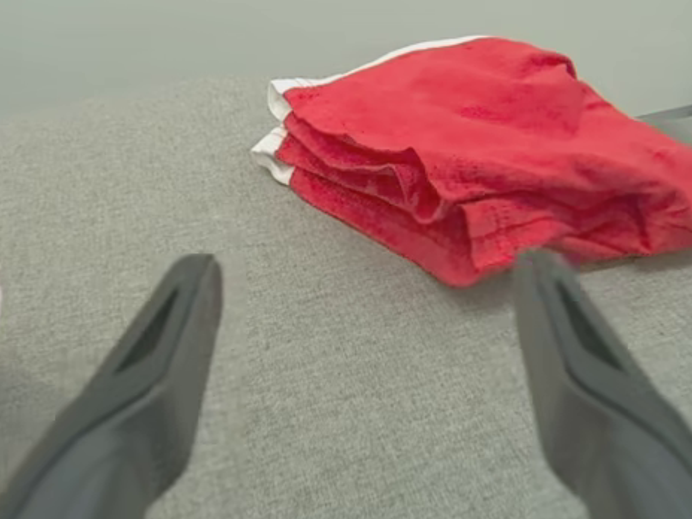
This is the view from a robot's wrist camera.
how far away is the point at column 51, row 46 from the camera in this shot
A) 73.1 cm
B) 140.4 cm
A
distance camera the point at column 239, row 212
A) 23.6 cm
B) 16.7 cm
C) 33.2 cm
C
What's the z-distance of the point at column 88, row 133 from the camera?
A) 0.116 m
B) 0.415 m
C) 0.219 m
B
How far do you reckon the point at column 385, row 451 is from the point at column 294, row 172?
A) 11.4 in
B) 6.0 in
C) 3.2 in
B
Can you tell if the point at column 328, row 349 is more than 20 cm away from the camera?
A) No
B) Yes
B
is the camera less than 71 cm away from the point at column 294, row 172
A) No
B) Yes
B
